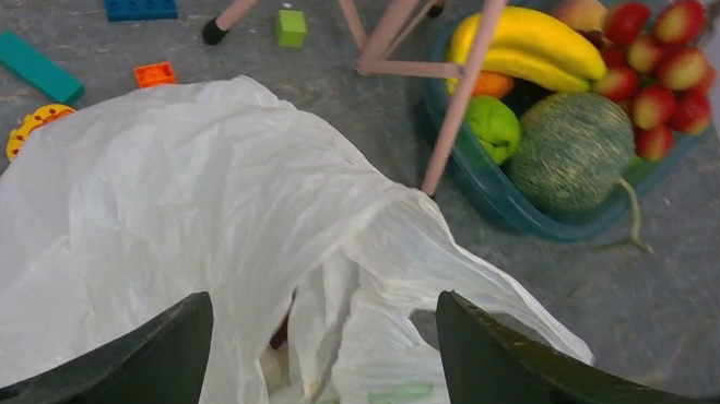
<question>Seen from the camera, is the motion right or left when the hand shifts sideways from where the teal block located at (x=8, y=48) is to where the red-yellow fruit located at (x=654, y=102) is?</question>
<answer>Right.</answer>
<question>When swapping the red-yellow fruit located at (x=654, y=102) and the teal block located at (x=8, y=48), which object travels toward the right of the frame: the red-yellow fruit located at (x=654, y=102) or the teal block located at (x=8, y=48)?</question>
<answer>The teal block.</answer>
